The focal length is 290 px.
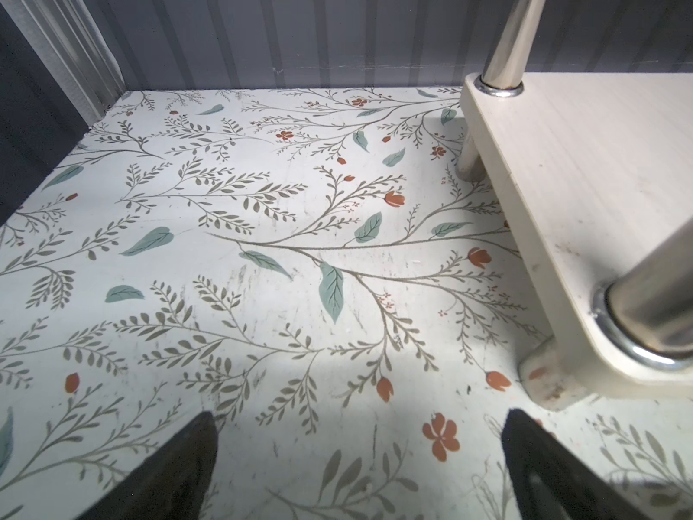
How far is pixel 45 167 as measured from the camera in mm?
314

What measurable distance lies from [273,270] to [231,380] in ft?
0.211

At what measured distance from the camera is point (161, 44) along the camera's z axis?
1.133 feet

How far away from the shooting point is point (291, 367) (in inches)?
5.96

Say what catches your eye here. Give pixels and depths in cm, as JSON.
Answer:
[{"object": "shelf", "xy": [618, 180], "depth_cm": 13.0}, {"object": "desk", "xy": [258, 252], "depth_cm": 19.7}]

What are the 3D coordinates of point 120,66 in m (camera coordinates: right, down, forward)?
(-0.268, -0.216, 0.360)

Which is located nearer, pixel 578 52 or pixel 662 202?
pixel 662 202

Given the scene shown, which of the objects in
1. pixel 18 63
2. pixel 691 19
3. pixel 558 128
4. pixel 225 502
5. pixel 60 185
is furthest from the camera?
pixel 691 19

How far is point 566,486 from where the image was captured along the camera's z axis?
65 millimetres

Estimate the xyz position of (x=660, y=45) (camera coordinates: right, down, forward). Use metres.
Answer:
(0.384, -0.246, 0.338)

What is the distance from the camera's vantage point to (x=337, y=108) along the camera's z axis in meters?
0.305

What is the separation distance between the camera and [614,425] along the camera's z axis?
0.425 feet

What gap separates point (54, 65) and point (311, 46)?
272 millimetres

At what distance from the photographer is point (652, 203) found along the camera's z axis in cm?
12.1

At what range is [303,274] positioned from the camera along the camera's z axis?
18.5cm

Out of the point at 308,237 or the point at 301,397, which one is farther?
the point at 308,237

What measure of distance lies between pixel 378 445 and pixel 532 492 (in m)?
0.065

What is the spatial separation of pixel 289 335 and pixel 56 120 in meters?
0.371
